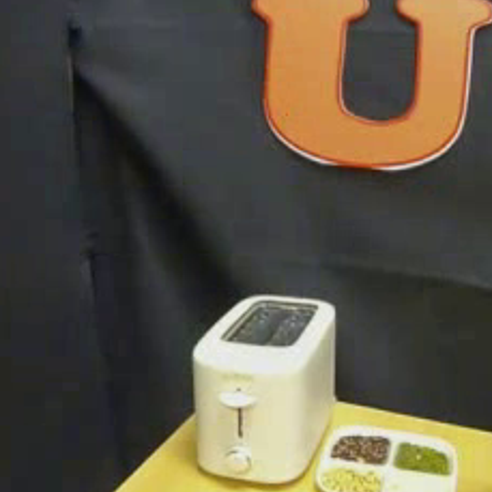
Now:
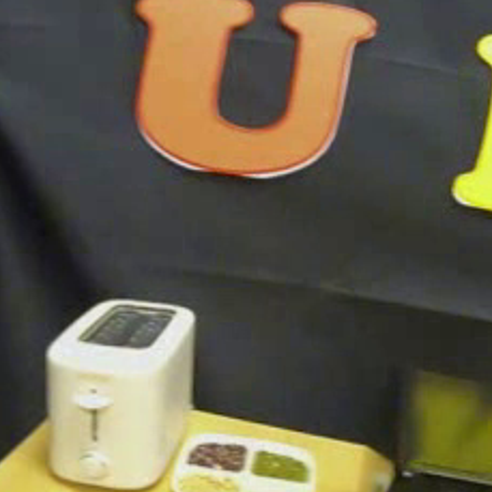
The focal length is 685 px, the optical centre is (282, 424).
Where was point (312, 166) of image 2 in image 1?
[445, 157]
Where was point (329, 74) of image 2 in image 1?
[453, 62]
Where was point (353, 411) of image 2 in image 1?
out of view
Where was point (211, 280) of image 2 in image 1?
[354, 273]
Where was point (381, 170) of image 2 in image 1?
out of view
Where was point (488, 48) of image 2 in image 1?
out of view
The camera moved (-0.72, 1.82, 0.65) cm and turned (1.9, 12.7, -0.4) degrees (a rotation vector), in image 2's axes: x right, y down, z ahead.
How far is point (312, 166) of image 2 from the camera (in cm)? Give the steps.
Match in image 1: (445, 157)
Lens distortion: too large to triangulate
Estimated depth: about 83.4 cm
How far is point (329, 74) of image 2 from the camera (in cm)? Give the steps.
Match in image 1: (453, 62)
Lens distortion: too large to triangulate
Estimated depth: about 78.2 cm
